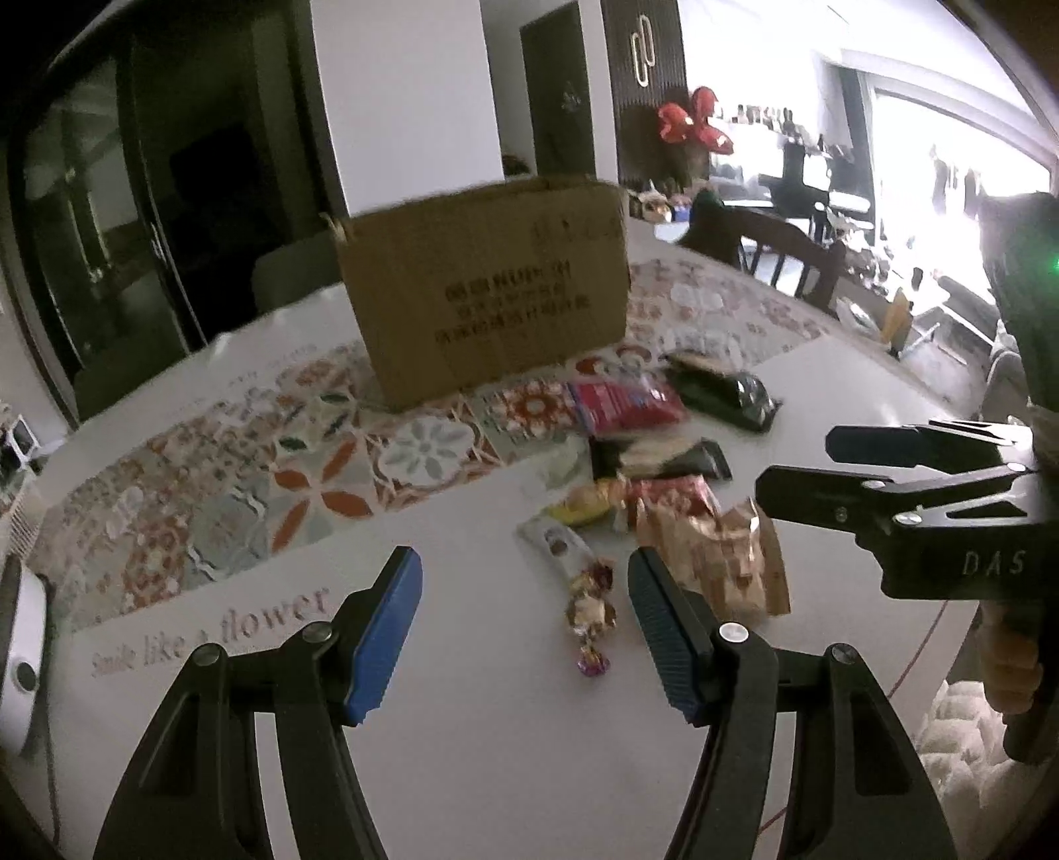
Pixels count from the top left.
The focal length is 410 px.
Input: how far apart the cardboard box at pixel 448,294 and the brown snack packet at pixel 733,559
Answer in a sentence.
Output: The distance of the cardboard box at pixel 448,294 from the brown snack packet at pixel 733,559 is about 25 centimetres.
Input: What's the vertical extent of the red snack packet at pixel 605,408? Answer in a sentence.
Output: The red snack packet at pixel 605,408 stands 2 centimetres high.
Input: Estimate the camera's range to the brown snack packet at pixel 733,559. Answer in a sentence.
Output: The brown snack packet at pixel 733,559 is at a depth of 17 centimetres.
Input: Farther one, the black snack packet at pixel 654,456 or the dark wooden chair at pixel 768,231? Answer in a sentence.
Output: For the black snack packet at pixel 654,456 versus the dark wooden chair at pixel 768,231, the deeper object is the dark wooden chair.
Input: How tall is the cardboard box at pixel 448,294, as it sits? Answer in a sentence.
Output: As it sits, the cardboard box at pixel 448,294 is 15 centimetres tall.
